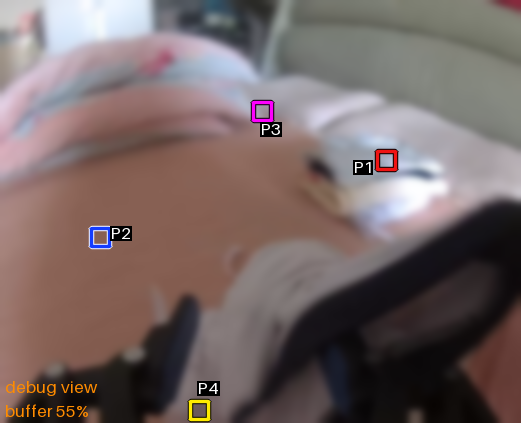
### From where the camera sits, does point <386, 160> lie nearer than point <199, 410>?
No.

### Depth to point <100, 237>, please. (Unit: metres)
0.418 m.

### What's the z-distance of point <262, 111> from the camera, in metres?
1.024 m.

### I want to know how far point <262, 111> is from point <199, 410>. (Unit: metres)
1.003 m.

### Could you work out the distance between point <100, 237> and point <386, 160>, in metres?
0.490 m.

